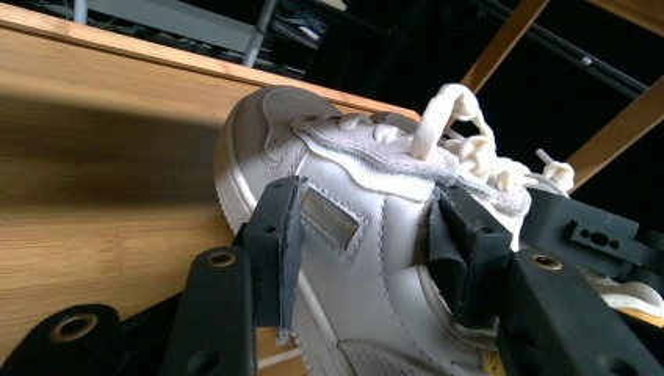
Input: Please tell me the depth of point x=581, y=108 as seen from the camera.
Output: 938mm
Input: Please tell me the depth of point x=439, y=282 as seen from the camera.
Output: 82mm
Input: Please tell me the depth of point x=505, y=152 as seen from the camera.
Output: 1087mm
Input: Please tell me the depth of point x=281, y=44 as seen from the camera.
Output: 2001mm
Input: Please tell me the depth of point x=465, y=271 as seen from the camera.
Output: 74mm
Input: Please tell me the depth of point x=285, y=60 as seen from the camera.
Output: 2240mm
